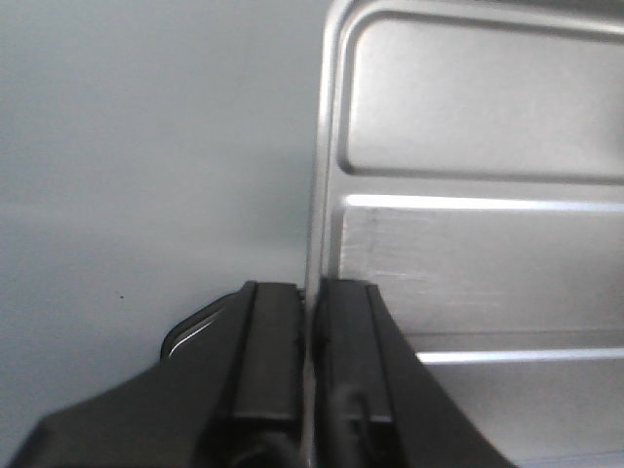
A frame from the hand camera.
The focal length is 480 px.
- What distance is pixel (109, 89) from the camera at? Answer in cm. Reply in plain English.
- The camera's distance to pixel (109, 89) comes out to 88.9 cm.
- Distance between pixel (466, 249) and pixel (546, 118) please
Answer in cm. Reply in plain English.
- Pixel (466, 249) and pixel (546, 118) sit about 4.5 cm from each other.
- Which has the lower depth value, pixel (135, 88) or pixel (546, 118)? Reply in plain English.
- In this photo, of pixel (135, 88) and pixel (546, 118), the one closer to the camera is pixel (546, 118).
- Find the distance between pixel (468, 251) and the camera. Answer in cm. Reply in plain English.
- The camera is separated from pixel (468, 251) by 15.4 cm.
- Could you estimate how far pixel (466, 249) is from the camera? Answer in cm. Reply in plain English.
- The camera is separated from pixel (466, 249) by 15.4 cm.
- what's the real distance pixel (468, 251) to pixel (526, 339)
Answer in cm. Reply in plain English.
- A straight line from pixel (468, 251) to pixel (526, 339) would be 3.4 cm long.
